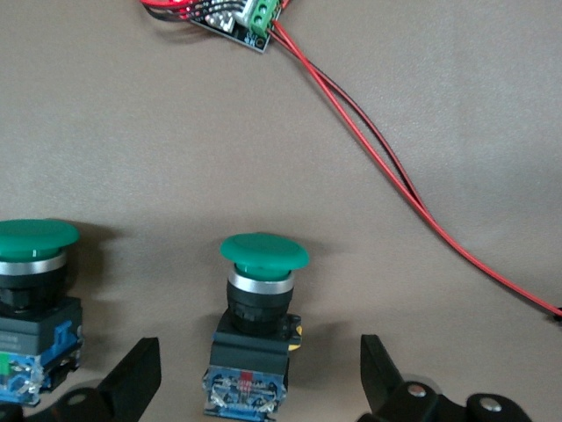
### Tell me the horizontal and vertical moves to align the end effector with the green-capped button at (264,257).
To point right at the green-capped button at (264,257), I need to shift 2 mm to the right and 47 mm up.

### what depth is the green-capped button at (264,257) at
The camera is separated from the green-capped button at (264,257) by 142 mm.

